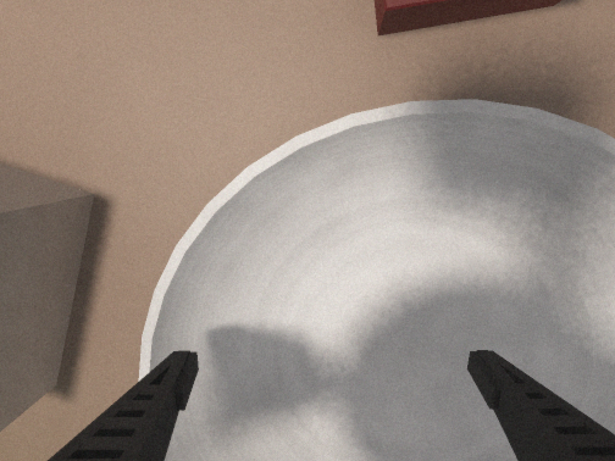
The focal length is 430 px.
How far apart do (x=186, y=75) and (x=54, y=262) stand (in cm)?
7.7

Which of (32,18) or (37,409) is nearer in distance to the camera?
(32,18)

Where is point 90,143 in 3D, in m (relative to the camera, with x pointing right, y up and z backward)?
(-0.076, 0.031, -0.153)

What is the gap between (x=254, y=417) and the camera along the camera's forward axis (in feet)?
0.50

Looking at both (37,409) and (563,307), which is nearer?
(563,307)

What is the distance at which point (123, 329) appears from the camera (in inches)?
6.54

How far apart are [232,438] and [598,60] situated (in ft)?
0.56

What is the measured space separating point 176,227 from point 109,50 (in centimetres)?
6.3

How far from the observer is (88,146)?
15.3 centimetres

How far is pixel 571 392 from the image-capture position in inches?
5.73

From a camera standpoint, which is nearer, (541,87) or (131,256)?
(541,87)

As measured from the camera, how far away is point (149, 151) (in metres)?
0.15

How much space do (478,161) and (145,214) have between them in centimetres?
11.3

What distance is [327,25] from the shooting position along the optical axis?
13.8 centimetres

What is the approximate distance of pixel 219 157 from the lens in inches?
5.88

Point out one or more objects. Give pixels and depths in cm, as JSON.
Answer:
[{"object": "bowl", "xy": [394, 288], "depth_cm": 14.9}]

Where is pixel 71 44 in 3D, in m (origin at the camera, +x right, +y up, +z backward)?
(-0.080, 0.063, -0.146)

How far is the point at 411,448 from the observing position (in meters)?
0.16
